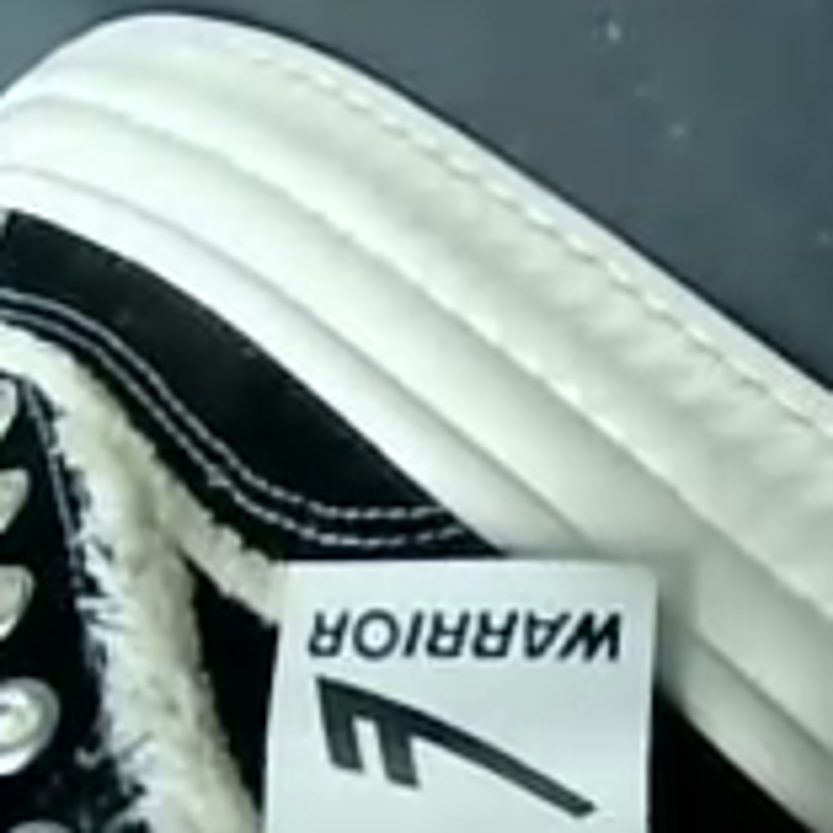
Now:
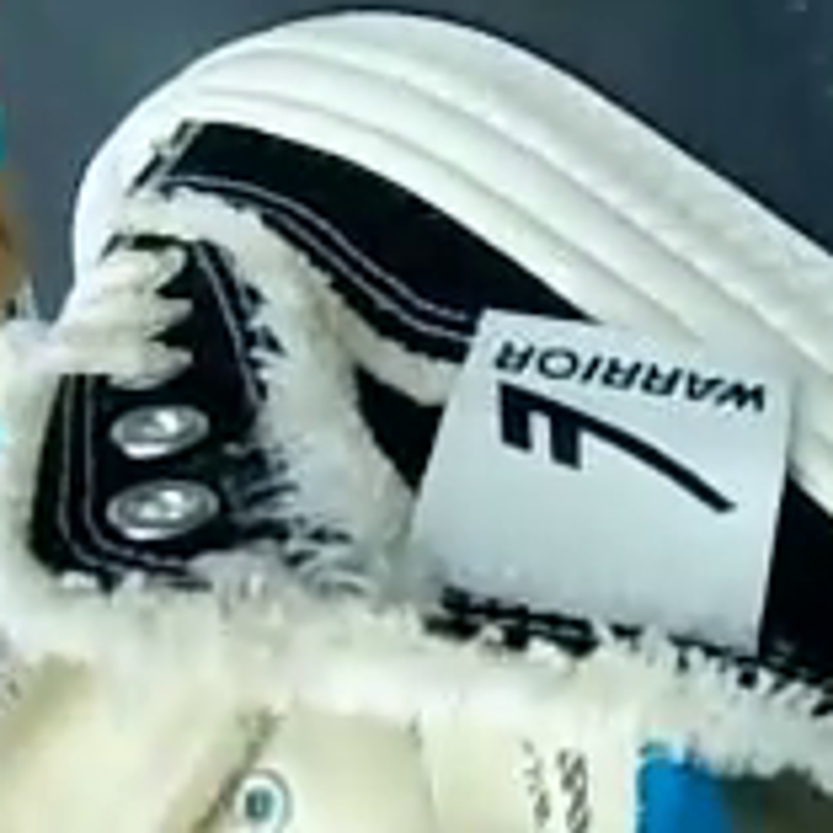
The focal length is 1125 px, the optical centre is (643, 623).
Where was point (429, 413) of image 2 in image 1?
[278, 617]
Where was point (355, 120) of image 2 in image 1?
[153, 213]
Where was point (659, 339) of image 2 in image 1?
[499, 530]
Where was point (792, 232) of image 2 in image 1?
[658, 288]
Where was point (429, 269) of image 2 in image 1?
[254, 429]
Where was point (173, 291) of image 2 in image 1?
[7, 457]
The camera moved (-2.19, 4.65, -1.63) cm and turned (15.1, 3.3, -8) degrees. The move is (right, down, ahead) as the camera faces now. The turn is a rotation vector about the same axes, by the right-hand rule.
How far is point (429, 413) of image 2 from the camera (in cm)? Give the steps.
In image 1: (278, 617)
Lens distortion: too large to triangulate
Estimated depth ≈ 12.4 cm
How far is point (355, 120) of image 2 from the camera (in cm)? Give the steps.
In image 1: (153, 213)
Lens distortion: too large to triangulate
Estimated depth ≈ 15.0 cm
